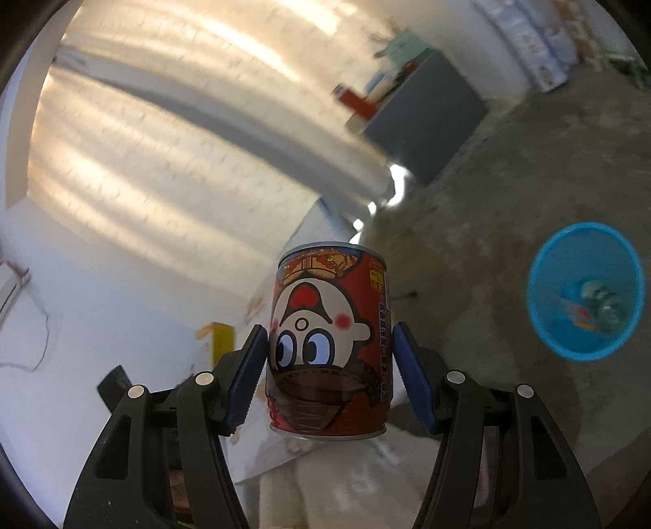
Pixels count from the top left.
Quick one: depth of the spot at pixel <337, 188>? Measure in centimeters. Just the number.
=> 113.6
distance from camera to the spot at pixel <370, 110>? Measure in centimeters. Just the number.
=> 81.2
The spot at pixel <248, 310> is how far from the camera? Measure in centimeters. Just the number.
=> 77.1
